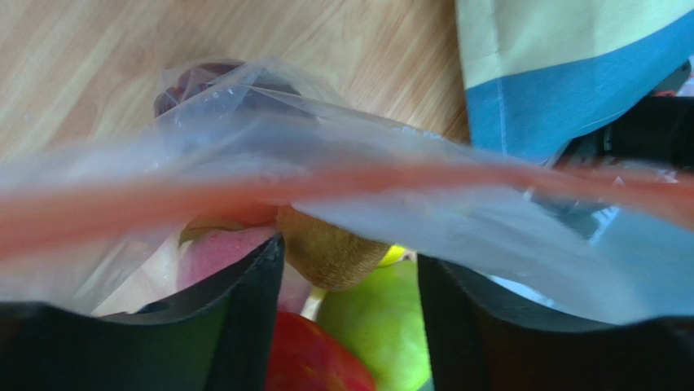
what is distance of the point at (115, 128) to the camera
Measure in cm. 19.7 centimeters
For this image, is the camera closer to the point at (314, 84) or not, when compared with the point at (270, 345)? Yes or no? No
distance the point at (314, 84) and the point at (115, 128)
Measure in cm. 12.0 centimeters
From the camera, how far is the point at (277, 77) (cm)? 21.2 centimeters
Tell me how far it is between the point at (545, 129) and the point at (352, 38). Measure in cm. 13.7 centimeters
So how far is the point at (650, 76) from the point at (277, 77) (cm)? 21.8 centimeters
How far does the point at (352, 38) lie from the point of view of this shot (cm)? 23.1 centimeters
